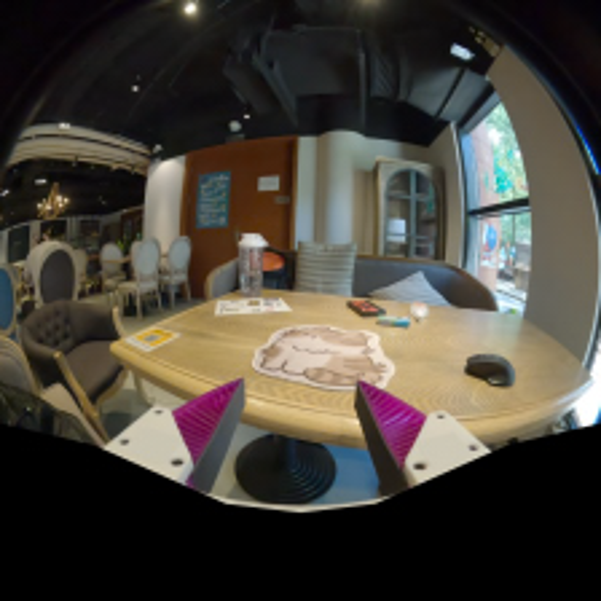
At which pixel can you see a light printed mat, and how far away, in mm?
(323,355), 418 mm

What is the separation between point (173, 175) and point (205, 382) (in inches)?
164.27

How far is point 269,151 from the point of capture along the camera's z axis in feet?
9.376

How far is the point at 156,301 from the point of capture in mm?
3192

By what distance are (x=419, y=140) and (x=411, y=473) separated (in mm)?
3435

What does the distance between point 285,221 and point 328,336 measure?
114.10 inches

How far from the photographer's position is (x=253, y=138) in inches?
107.75

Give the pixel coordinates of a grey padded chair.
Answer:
(68, 344)

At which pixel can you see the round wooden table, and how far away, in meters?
(162,376), 0.332 meters

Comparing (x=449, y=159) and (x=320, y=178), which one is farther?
(x=320, y=178)

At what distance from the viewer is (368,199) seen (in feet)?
8.913

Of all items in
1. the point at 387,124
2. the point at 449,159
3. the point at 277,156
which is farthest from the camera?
the point at 277,156

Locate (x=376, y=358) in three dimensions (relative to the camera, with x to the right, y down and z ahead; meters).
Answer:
(0.140, 0.107, 0.407)

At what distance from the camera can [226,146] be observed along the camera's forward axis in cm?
290.7

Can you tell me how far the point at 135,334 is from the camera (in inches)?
17.83

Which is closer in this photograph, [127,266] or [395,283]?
[395,283]

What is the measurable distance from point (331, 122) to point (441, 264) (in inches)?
85.83

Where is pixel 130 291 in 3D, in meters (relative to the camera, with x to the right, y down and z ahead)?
(-2.229, -0.112, 2.465)

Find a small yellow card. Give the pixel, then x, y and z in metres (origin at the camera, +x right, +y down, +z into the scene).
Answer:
(154, 339), at (-0.324, 0.088, 0.440)

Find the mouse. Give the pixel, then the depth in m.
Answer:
[489,368], 0.285 m

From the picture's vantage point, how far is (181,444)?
0.243 feet

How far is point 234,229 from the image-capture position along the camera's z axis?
10.774 ft

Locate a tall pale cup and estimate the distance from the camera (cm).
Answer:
[250, 261], 78.7 cm
